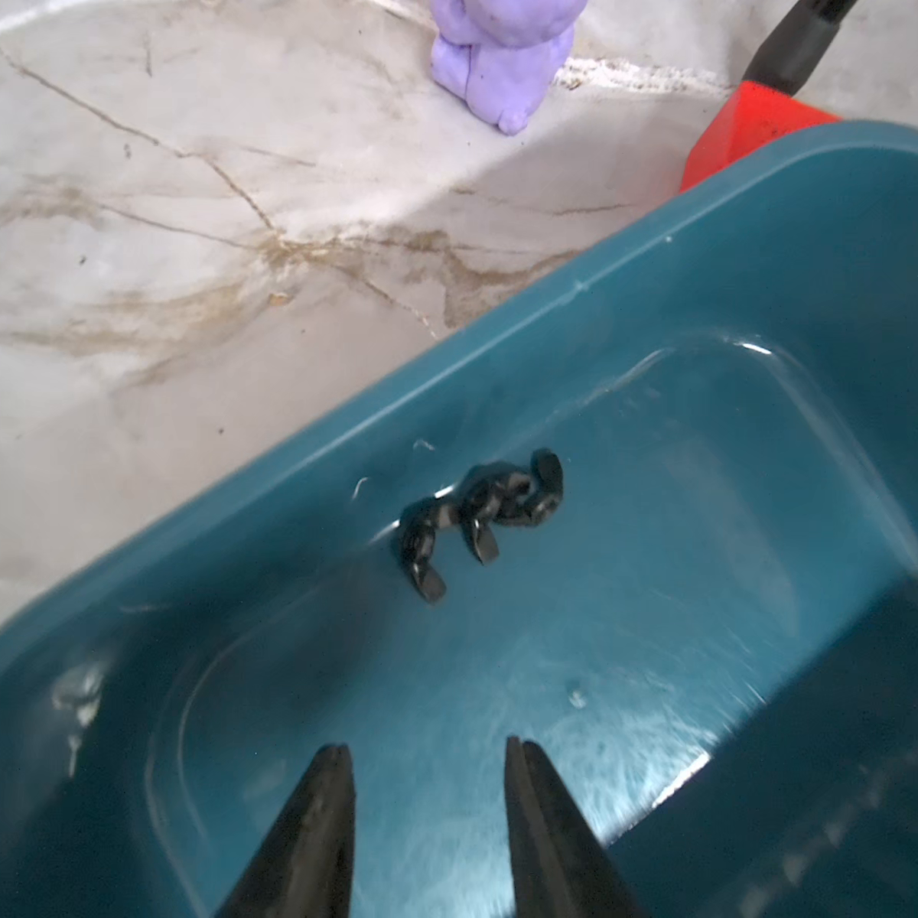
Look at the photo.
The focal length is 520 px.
Operator: How far would the fingers have to move in a straight line to touch the purple toy? I need it in inches.
Robot: 6.7 inches
